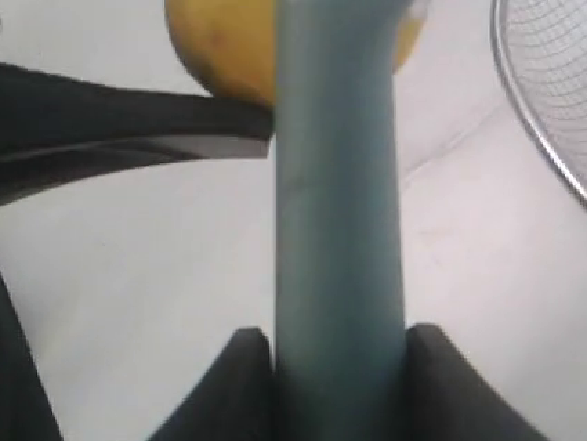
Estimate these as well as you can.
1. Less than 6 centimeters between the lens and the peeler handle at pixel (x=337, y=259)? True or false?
False.
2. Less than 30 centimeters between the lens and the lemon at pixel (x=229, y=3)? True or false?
True.
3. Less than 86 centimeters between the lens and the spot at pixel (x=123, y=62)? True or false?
True.
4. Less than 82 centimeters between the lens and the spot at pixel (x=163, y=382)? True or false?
True.
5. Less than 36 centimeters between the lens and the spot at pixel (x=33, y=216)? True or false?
False.
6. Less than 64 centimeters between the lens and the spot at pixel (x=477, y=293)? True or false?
True.
